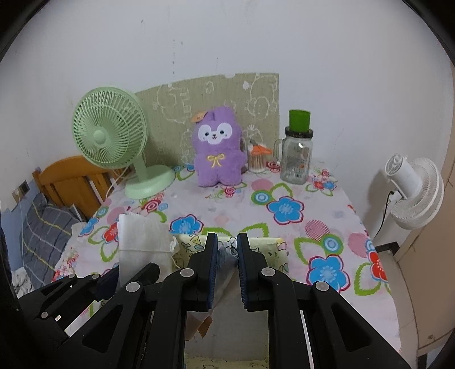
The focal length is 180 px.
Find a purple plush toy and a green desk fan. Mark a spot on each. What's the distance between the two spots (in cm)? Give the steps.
Purple plush toy: at (220, 159), depth ≈ 43.6 cm
Green desk fan: at (109, 125), depth ≈ 29.7 cm
Gap in the image plane ≈ 24.6 cm
Depth gap = 43.6 − 29.7 = 13.9 cm
Distance = √(gap in the image plane² + depth gap²) = √(24.6² + 13.9²) = 28.3 cm
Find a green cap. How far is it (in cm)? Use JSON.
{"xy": [299, 118], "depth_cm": 35.1}
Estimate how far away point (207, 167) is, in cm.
44.4
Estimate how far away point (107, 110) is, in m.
0.28
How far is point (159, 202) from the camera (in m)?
0.44
